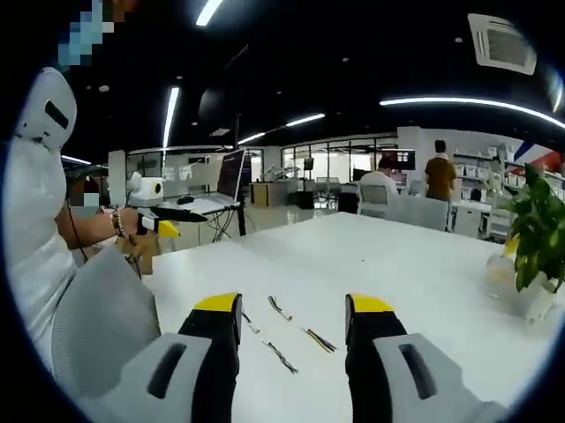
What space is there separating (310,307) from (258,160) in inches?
217.98

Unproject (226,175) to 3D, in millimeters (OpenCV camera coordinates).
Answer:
(-323, -199, 910)

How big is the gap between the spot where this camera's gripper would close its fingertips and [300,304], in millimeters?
286

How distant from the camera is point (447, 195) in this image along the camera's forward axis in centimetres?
168.0

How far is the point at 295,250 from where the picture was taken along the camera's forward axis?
0.670 meters

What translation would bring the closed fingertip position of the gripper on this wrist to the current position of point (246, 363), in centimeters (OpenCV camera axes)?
(-7.8, 17.9, 9.0)

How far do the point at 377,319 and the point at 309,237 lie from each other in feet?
2.412

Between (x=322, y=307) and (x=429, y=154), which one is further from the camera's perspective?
(x=429, y=154)

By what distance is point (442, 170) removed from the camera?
1.644m

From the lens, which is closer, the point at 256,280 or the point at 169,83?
the point at 256,280

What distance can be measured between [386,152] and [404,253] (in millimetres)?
2973

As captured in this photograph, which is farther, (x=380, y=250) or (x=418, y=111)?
(x=418, y=111)

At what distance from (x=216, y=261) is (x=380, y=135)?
6036 mm

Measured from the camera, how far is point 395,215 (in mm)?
1145

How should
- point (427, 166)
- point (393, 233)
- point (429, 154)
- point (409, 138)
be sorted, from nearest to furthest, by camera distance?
point (393, 233) → point (427, 166) → point (429, 154) → point (409, 138)

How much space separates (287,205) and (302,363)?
5376 millimetres

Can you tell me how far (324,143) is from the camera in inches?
214.80

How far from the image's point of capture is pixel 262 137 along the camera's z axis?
5484 millimetres

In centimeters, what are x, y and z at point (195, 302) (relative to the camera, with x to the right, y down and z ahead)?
(-21.6, 20.4, 35.8)

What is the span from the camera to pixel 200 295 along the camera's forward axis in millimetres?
386

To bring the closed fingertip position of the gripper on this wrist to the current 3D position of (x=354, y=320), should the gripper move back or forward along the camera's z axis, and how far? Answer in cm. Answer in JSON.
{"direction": "back", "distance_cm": 5.0}

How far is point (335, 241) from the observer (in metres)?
0.747

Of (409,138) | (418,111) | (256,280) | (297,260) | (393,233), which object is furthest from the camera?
(409,138)

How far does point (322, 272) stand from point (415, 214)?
92.4 centimetres

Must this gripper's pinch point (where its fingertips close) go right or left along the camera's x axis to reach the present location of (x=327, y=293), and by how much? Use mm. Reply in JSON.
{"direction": "right", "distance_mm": 81}

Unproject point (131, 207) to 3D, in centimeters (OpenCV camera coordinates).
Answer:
(-34.7, -1.5, 30.3)

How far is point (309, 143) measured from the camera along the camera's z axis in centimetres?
546.2
